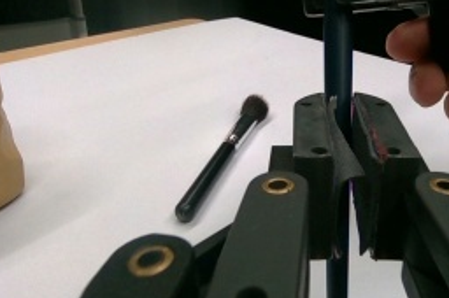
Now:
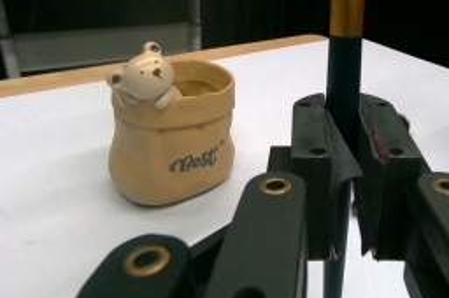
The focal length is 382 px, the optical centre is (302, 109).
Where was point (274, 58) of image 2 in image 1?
[131, 45]
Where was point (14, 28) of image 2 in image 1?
out of view
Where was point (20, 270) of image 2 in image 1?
out of view
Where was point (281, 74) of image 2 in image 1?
[135, 62]
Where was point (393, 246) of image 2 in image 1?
on the gripper
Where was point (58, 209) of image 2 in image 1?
out of view
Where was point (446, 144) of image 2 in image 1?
hidden
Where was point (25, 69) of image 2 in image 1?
out of view
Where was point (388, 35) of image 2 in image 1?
[289, 15]
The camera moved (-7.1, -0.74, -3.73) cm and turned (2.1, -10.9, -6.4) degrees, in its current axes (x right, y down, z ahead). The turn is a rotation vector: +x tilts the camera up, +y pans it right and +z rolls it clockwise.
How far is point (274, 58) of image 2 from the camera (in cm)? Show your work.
Match in image 1: (131, 45)
Lens distortion: small
With the camera's turn undone = (131, 45) rotated by (-2.1, 10.9, 6.4) degrees = (220, 49)
Parallax in x = 220 − 274 = -54 px
Pixels from centre = 220 − 302 = -82 px
Depth = (focal length × move right − pixels from centre × move ahead) ÷ parallax = (382 × (-7.1) − (-82) × (-3.73)) ÷ (-54) = (-2712.2 − 305.86) ÷ (-54) = -3018.06 ÷ (-54) = 55.9 cm
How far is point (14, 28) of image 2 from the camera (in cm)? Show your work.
Match in image 1: out of view, so can't triangulate
Estimated depth ≈ 140.4 cm
